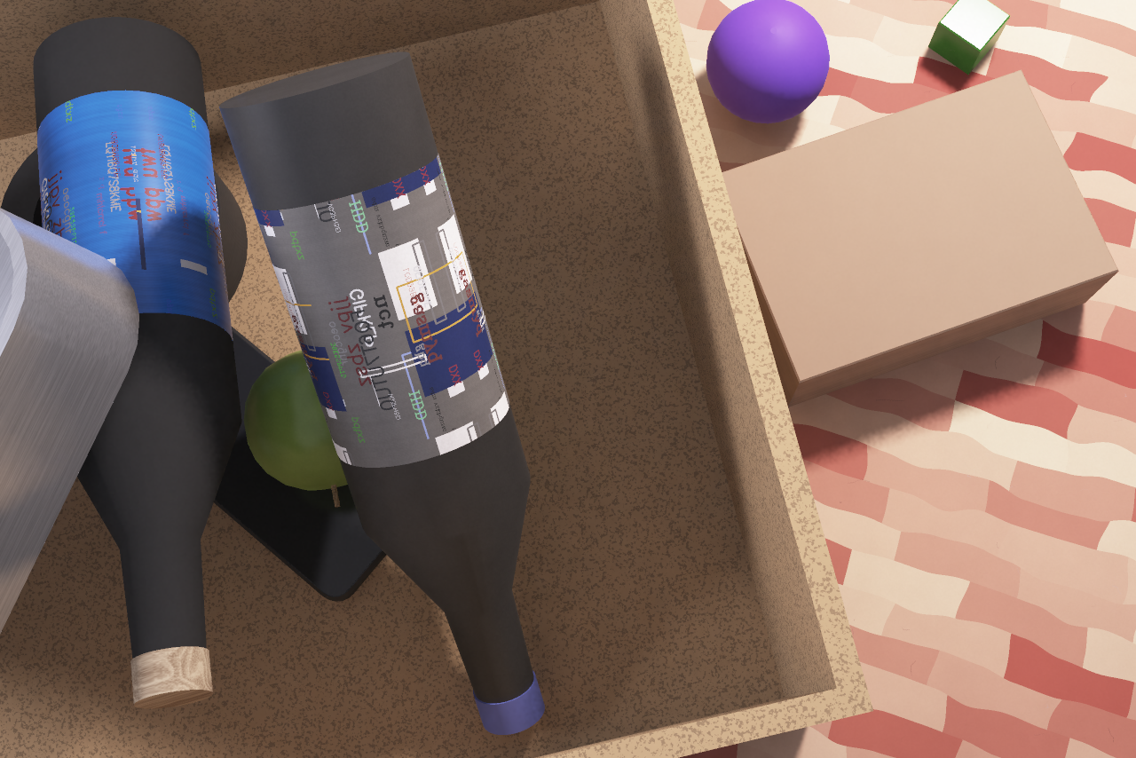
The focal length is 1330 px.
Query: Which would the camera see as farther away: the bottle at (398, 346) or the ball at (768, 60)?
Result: ball
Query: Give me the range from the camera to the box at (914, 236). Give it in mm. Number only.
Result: 633
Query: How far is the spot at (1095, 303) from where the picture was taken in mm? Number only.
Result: 673
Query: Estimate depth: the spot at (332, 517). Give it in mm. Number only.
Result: 653
